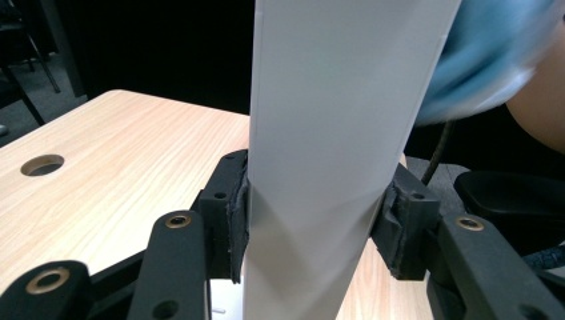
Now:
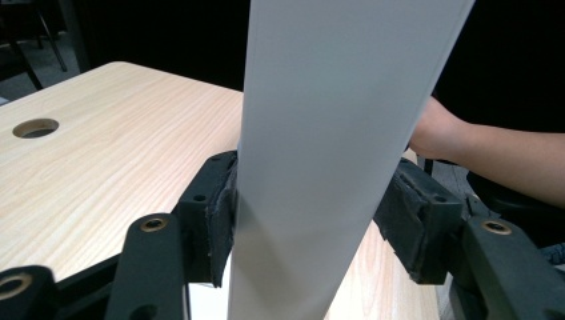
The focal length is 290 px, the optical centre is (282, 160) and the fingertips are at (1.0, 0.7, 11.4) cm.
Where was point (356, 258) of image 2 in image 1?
[356, 272]
